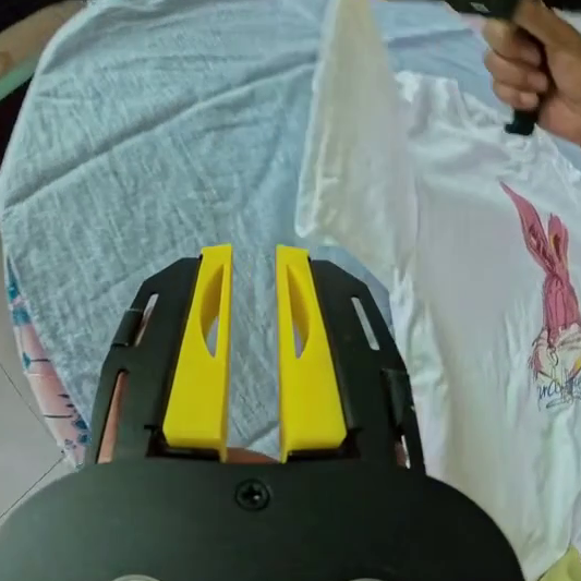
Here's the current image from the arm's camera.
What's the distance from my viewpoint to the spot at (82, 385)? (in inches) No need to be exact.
9 inches
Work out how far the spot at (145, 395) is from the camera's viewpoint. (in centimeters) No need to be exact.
7 centimeters
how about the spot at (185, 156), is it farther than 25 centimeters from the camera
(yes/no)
Yes
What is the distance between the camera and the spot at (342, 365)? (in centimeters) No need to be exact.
8 centimeters
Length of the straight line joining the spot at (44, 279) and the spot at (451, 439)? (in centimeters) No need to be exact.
46 centimeters
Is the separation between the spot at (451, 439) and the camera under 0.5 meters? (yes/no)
Yes
